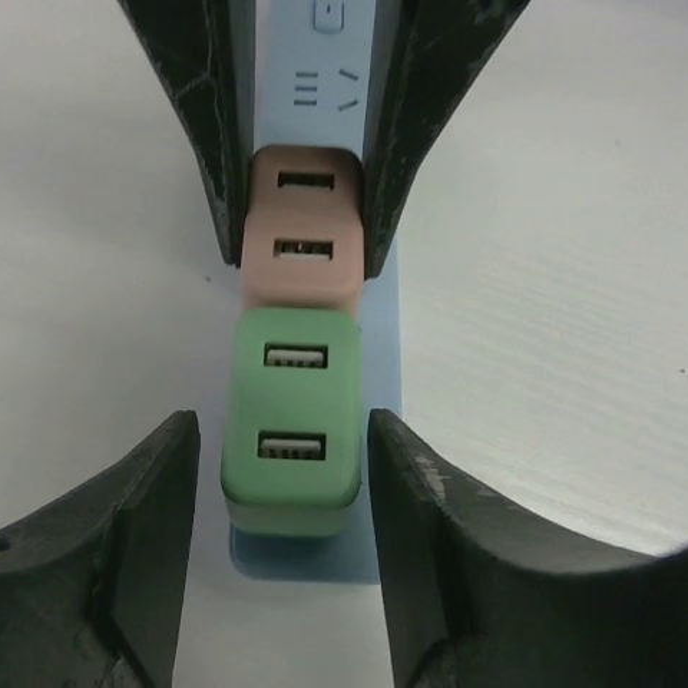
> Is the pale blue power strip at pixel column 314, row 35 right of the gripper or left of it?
right
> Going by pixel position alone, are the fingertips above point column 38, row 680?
yep
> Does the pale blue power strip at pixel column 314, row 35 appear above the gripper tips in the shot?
yep
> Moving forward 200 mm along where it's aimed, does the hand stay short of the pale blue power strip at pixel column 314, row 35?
nope
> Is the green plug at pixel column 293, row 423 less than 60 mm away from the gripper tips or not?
yep
